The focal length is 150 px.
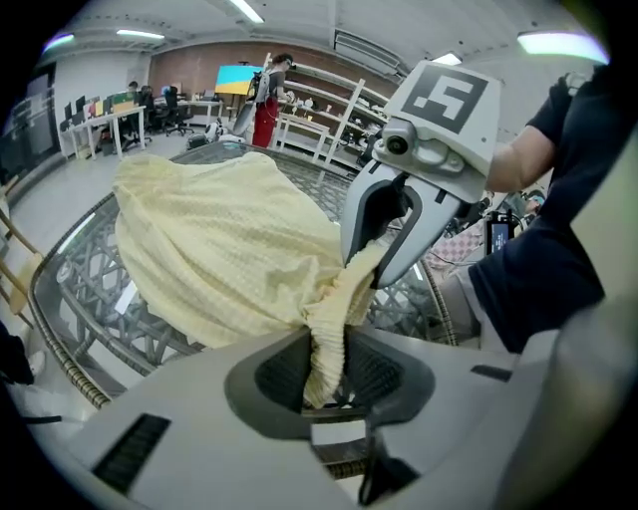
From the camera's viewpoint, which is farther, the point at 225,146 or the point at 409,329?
the point at 225,146

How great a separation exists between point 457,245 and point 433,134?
2.17 m

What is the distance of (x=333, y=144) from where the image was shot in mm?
2941

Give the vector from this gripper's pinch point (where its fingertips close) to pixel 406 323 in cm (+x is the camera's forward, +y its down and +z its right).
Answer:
(8.3, 4.9, 11.6)

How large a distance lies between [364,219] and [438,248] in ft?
6.94

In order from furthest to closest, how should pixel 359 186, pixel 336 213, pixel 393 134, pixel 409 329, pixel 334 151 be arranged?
pixel 334 151
pixel 336 213
pixel 409 329
pixel 359 186
pixel 393 134

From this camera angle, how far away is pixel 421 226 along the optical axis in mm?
100

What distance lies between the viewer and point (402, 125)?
85 millimetres

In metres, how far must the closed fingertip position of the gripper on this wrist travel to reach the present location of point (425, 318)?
0.19

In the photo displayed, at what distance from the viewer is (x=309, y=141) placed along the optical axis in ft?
10.76

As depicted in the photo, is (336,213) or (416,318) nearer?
(416,318)

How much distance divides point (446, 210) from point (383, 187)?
0.194 feet

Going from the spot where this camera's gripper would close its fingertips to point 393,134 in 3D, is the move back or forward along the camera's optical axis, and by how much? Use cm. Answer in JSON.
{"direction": "back", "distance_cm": 2.0}

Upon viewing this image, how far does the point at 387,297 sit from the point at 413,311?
0.05m

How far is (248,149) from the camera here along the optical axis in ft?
1.28

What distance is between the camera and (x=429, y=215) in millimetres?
97

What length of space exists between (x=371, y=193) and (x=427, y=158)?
5.7cm

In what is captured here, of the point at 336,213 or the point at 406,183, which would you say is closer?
the point at 406,183

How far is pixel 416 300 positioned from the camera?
22.4cm

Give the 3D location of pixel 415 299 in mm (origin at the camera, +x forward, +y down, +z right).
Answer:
(225, 77, 157)

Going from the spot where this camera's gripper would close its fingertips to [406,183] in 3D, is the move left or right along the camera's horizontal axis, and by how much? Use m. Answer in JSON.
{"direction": "right", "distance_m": 0.062}

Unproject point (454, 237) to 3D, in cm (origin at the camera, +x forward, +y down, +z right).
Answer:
(153.2, -20.4, 166.1)

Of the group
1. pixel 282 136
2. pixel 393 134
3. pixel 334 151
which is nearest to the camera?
pixel 393 134

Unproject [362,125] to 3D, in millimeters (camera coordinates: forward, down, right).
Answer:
(2644, -2825, 885)

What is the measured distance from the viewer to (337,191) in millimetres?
394

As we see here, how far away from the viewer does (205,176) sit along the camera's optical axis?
0.690 feet

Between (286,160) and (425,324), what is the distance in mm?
532
